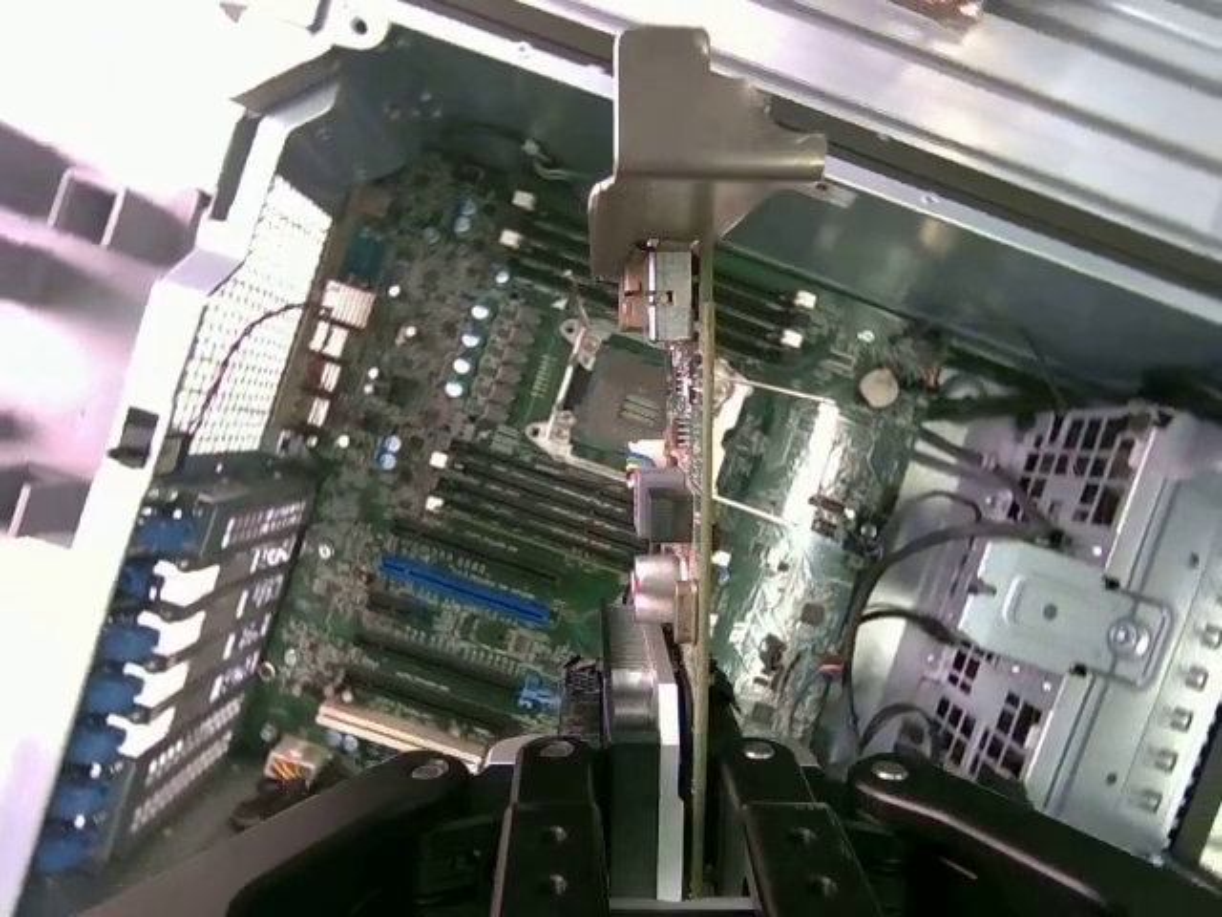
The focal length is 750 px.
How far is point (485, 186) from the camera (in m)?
0.379
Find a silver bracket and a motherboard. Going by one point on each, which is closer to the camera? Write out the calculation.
Silver bracket: at (701, 153), depth: about 9.3 cm
Motherboard: at (472, 539), depth: about 38.6 cm
Comparison: 9.3 < 38.6
Closer to the camera: silver bracket
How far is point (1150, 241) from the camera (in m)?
0.238
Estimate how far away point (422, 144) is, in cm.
36.4
